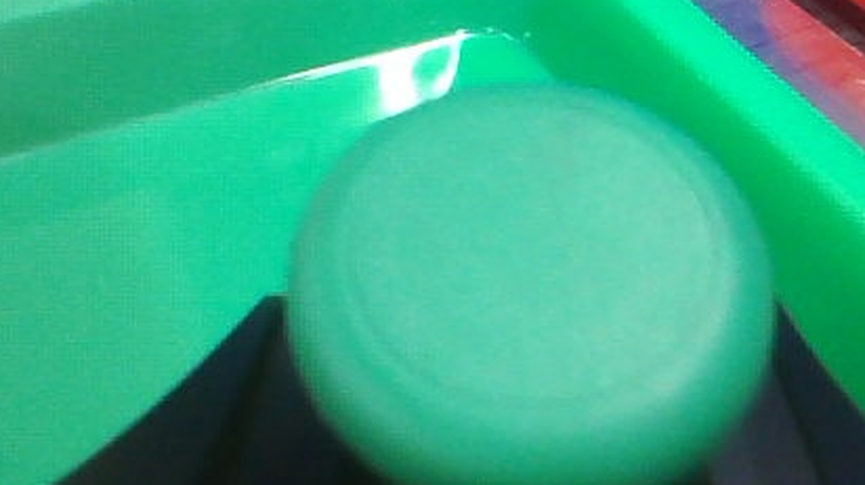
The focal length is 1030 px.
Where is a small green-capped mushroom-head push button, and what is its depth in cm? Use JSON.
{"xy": [532, 318], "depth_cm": 7.4}
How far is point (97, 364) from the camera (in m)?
0.186
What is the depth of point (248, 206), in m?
0.217
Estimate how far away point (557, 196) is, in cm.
8.1
